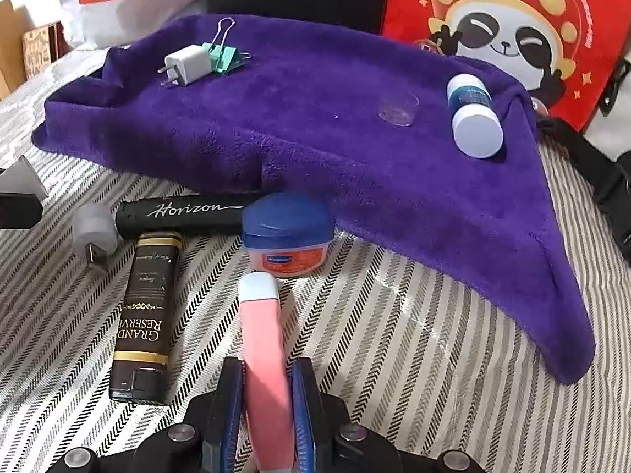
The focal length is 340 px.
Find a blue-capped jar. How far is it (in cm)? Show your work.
Location: (288, 229)
Endpoints: (242, 235), (334, 232)
Size in pixels = sqrt((334 - 242)^2 + (235 - 232)^2) = 92 px
True size: about 3.4 cm
Distance from the camera = focal length * true size / size in pixels = 340 * 3.4 / 92 = 12.6 cm
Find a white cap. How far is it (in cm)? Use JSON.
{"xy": [478, 132], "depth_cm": 17.2}
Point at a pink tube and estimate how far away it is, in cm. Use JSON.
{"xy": [267, 388], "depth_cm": 10.9}
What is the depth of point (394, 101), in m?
0.221
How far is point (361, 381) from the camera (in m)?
0.123
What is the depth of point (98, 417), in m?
0.115
